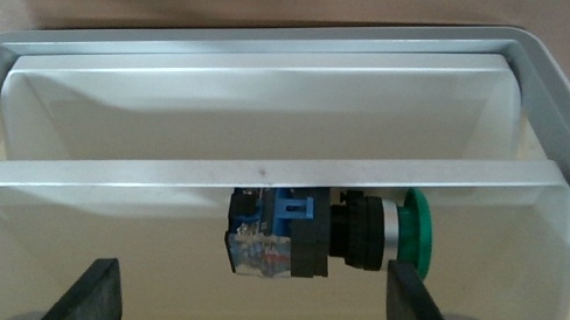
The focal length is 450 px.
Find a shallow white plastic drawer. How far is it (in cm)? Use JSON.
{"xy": [257, 110], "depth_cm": 24.8}
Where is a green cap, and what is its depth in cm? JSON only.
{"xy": [415, 232], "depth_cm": 17.1}
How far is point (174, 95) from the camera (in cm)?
24.0
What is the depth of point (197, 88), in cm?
23.5
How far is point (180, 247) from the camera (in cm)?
21.5
